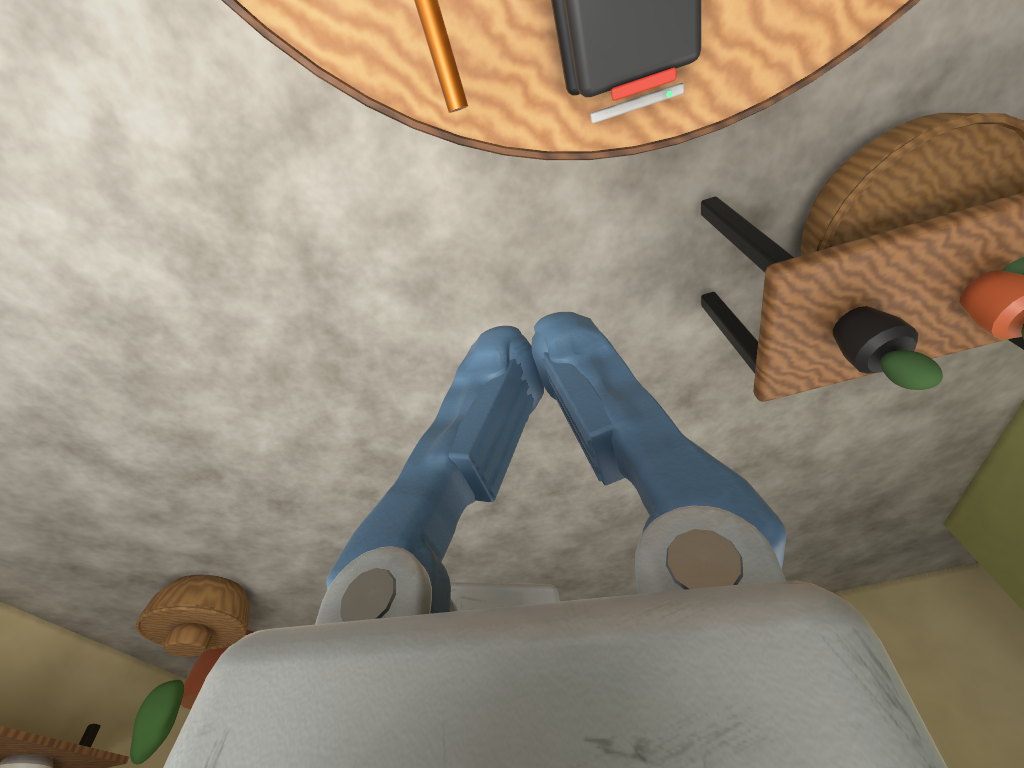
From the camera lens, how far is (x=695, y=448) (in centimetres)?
7.6

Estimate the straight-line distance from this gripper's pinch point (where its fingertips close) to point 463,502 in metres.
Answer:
0.046

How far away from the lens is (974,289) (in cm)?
125.8

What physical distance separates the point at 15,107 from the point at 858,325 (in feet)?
7.876

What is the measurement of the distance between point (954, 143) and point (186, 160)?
7.626 feet

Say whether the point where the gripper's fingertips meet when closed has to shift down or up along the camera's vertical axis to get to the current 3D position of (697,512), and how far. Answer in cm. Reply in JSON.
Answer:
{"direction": "down", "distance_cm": 2.7}

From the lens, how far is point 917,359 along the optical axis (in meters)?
1.132

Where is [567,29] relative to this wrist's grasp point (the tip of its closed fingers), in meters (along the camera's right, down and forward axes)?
(0.068, -0.468, 0.496)

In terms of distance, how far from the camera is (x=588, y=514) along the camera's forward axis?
2.878 meters

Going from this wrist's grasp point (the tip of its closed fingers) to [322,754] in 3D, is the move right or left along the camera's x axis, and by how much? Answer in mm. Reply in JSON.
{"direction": "left", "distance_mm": 25}

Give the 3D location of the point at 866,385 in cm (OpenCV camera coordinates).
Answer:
(181.6, 0.8, 235.6)

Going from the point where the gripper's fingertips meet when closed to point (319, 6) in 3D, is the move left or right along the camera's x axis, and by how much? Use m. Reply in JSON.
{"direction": "left", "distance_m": 0.260}

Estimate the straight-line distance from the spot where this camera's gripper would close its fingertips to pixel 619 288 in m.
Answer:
1.814

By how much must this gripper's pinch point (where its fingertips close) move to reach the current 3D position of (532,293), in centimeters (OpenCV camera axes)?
(7.4, -35.0, 170.0)

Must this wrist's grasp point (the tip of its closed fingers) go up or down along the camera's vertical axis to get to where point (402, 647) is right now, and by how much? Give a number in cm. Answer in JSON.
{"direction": "down", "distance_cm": 3.7}

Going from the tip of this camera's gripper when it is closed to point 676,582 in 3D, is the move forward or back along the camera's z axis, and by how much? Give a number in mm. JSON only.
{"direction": "back", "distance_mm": 63}

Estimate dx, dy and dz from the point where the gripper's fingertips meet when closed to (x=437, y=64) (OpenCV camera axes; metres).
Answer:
(-0.082, -0.312, 0.340)

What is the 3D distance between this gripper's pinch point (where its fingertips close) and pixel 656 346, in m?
2.044

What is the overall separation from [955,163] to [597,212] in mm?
1089

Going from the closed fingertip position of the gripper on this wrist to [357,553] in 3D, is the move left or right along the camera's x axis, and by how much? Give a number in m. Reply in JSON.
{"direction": "left", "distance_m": 0.034}
